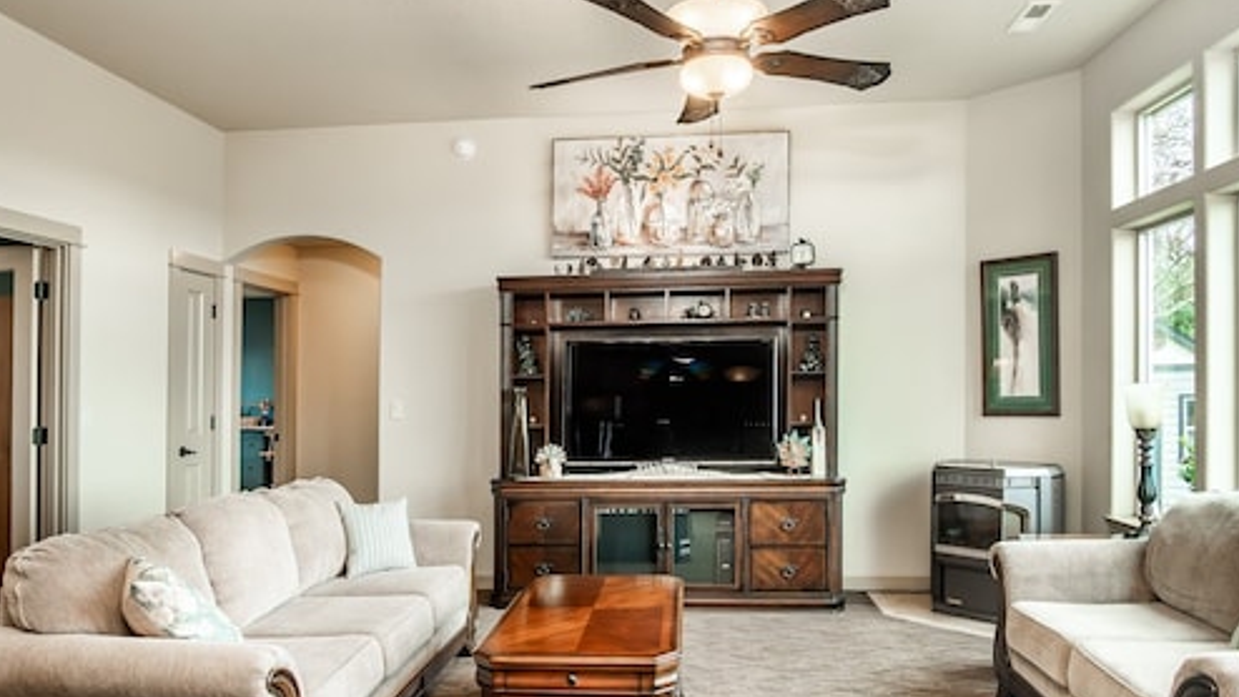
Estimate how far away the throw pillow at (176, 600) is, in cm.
248.4
